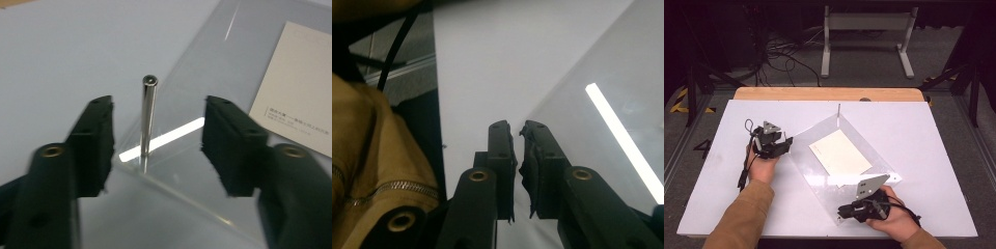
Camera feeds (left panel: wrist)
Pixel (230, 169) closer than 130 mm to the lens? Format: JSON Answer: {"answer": true}
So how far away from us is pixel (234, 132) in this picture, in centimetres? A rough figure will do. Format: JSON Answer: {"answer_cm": 8}
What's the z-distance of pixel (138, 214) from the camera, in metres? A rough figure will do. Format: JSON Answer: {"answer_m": 0.13}
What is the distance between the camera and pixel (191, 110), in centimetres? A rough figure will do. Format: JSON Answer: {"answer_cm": 17}
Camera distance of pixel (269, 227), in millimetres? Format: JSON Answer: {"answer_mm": 70}
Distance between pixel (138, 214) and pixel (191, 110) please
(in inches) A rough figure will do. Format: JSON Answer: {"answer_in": 3}
